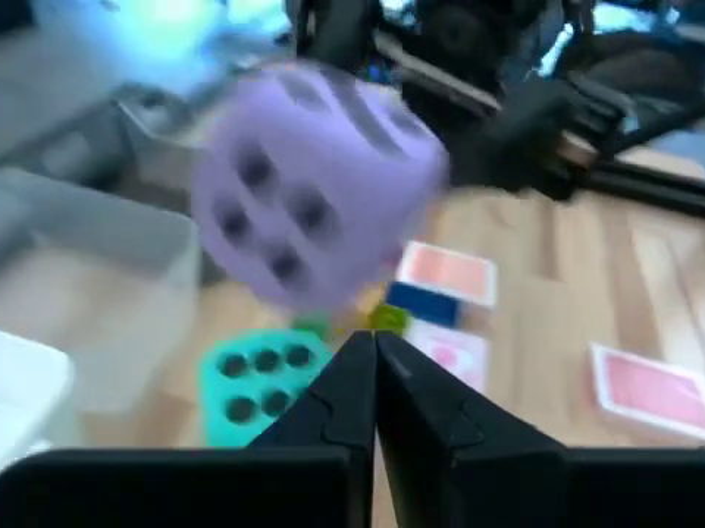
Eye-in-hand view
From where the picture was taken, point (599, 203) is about 622 mm away.
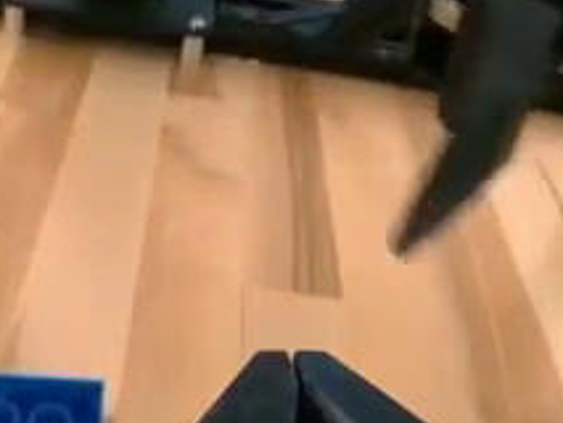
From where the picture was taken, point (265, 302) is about 355 mm away.
